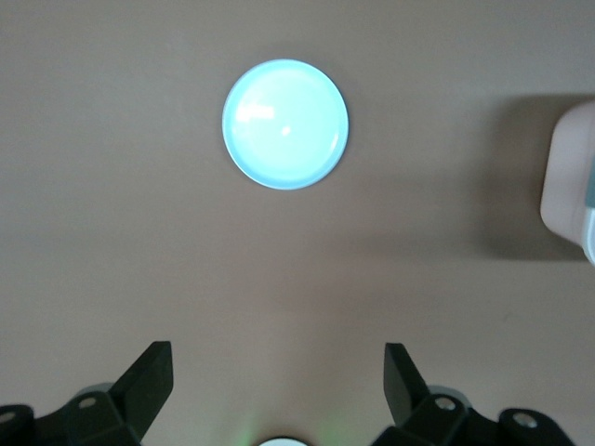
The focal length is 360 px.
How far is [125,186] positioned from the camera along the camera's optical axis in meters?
0.579

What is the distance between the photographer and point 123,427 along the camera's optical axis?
8.8 cm

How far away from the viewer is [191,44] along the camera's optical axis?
526mm

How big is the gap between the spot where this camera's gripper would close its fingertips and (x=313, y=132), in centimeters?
43.2

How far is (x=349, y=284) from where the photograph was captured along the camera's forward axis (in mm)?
608

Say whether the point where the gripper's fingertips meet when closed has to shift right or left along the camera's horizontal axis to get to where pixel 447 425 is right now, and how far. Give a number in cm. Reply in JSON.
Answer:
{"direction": "right", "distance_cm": 4.9}

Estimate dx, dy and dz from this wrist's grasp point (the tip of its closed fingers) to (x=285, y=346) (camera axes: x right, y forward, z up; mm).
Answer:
(-16, 475, -149)

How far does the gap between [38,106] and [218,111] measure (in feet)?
0.922

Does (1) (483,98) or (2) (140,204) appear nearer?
(1) (483,98)

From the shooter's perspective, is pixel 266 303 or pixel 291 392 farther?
pixel 291 392

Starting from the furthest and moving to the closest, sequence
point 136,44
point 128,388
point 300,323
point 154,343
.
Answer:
point 300,323 > point 136,44 > point 154,343 > point 128,388

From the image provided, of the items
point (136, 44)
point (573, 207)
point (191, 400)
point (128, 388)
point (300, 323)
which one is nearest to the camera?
point (128, 388)

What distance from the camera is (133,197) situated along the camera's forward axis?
58.3 centimetres

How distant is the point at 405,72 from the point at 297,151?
196mm

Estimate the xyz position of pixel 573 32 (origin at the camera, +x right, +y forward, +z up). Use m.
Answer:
(0.385, 0.506, 0.275)

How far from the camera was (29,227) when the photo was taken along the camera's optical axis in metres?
0.601

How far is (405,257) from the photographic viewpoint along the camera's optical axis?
0.593 meters

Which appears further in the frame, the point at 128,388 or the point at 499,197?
the point at 499,197

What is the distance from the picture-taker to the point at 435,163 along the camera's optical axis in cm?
55.6

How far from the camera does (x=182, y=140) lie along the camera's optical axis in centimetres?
55.9

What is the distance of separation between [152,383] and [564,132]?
59.1cm

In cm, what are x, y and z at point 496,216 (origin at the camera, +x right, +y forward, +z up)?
(31.3, 57.2, 1.7)

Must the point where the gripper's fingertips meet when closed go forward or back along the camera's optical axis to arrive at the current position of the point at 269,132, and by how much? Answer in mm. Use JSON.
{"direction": "forward", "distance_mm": 382}

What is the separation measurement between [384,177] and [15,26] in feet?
1.942

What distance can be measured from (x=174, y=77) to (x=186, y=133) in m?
0.082

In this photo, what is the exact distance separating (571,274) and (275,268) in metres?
0.490

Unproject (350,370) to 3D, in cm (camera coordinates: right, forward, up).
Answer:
(9.1, 64.7, -25.8)
